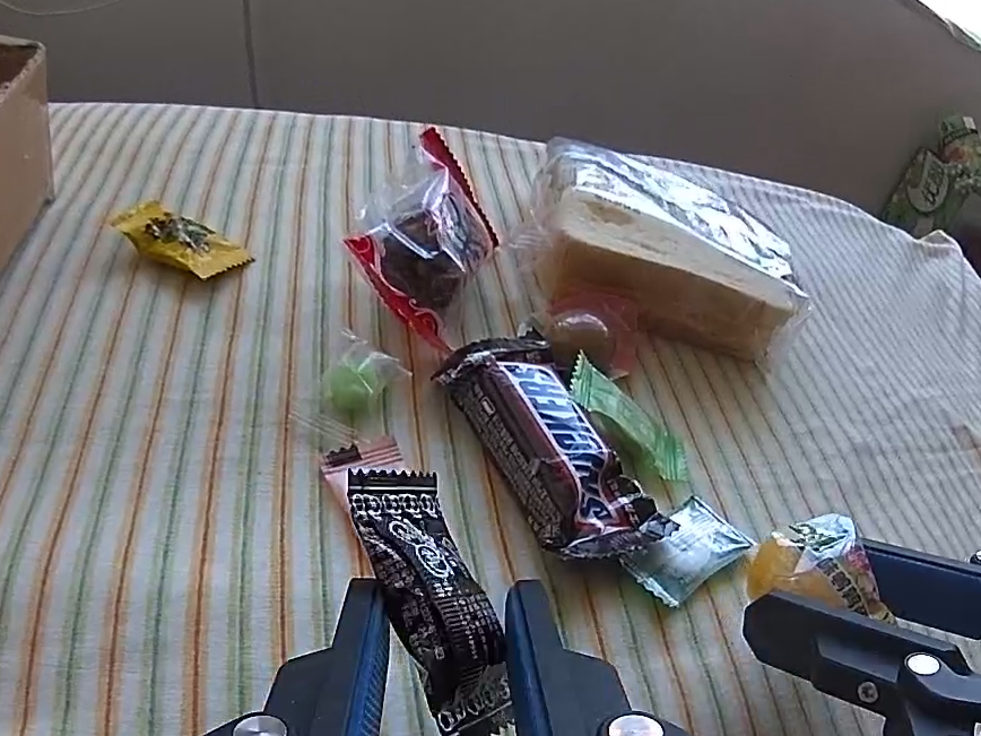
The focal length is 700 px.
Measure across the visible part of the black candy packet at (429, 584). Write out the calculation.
True span ≈ 5.2 cm
Edges: (380, 471), (494, 734)
Apparent span = √((494 − 380)² + (734 − 471)²) = 287 px
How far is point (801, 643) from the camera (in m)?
0.136
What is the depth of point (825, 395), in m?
0.260
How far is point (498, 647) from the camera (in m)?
0.111
